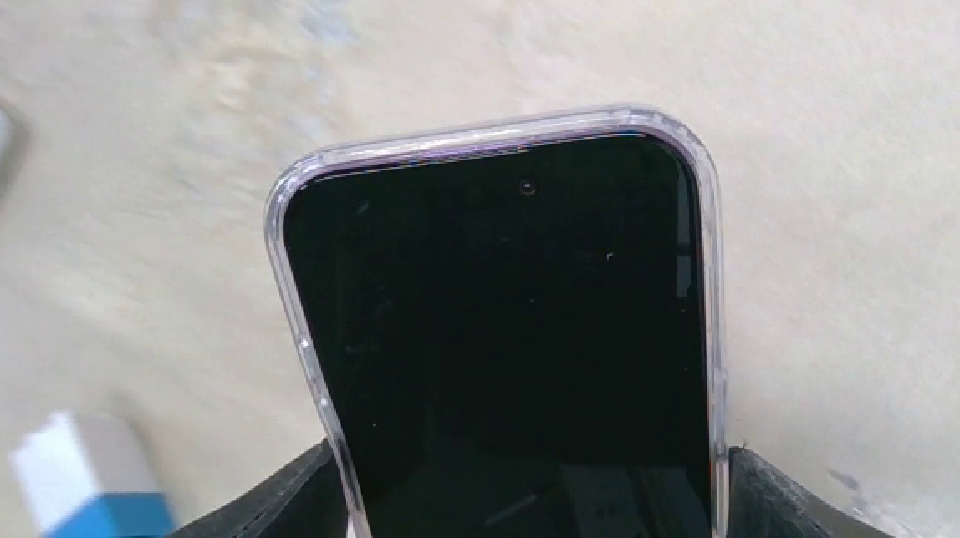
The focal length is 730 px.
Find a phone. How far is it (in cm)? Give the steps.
Position in the image: (509, 436)
Endpoints: (333, 452), (725, 426)
Size in pixels = sqrt((725 - 333)^2 + (452 - 426)^2) = 393 px
True size ≈ 7.3 cm
Distance from the camera = focal length * true size / size in pixels = 730 * 7.3 / 393 = 13.6 cm
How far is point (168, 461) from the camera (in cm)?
30.8
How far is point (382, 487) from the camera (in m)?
0.14
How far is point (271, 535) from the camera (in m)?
0.10
